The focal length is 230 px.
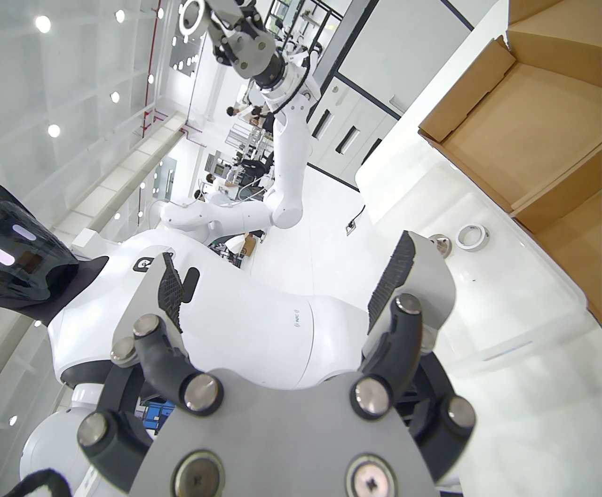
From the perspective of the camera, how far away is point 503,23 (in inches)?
17.06

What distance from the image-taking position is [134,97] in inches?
179.35

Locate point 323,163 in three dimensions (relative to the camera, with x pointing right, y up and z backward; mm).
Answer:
(152, 333, -963)

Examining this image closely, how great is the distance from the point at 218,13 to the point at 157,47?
19.156ft

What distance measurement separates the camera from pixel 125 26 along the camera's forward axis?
12.111ft

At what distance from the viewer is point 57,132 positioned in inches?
133.78

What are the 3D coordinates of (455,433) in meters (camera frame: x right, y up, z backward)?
(0.042, -0.048, -0.051)

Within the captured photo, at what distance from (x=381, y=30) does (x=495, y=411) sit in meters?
1.019

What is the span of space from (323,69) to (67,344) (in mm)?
1080

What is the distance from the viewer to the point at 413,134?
61.8 cm

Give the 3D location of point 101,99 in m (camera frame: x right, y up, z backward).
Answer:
(-3.337, 2.561, -3.891)

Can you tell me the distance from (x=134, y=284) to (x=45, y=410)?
651.1 cm

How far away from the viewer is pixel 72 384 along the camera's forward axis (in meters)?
0.314

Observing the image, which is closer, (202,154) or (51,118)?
(51,118)

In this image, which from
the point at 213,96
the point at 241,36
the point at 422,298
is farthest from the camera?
the point at 213,96

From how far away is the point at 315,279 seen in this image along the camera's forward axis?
257.8 cm

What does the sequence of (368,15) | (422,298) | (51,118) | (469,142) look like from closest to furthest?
(422,298) < (469,142) < (368,15) < (51,118)

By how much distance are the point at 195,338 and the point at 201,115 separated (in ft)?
18.486

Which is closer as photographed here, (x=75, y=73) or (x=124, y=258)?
(x=124, y=258)

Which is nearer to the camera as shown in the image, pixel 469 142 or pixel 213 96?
pixel 469 142

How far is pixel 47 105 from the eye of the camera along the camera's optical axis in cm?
308.8

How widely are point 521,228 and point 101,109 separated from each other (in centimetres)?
574.3

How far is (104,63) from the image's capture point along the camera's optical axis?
3.653m
